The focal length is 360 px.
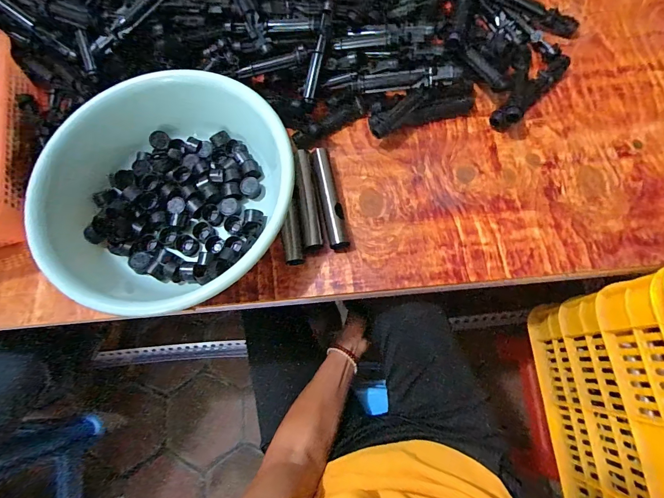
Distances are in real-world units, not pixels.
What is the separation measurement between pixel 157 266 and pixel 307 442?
290 mm

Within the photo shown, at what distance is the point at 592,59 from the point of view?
1.691 feet

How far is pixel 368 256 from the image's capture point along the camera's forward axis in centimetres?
45.9

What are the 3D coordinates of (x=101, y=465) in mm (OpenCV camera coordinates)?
(-624, 586, 966)

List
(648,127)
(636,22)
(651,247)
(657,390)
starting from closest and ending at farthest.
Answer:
(657,390)
(651,247)
(648,127)
(636,22)

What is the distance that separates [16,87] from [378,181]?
0.52 metres

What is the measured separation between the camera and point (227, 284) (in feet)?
1.20

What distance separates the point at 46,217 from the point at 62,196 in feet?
0.12

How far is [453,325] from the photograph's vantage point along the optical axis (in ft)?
3.25

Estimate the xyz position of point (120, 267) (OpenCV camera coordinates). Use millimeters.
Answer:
(-266, 23, 449)

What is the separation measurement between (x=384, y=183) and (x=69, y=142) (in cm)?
40.2

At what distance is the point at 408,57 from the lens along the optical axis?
49.4 cm

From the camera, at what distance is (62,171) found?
1.416 ft

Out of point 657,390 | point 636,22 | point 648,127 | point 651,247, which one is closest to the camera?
point 657,390

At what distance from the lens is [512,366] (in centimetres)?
99.3

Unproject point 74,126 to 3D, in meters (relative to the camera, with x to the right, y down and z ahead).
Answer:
(-0.321, -0.153, 0.445)

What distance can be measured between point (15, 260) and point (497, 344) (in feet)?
3.50

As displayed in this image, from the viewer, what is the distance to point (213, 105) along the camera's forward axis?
1.496 feet

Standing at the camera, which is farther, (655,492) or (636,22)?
(636,22)

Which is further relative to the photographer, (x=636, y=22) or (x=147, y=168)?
(x=636, y=22)

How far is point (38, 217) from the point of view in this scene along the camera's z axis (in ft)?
1.32

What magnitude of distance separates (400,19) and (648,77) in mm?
357
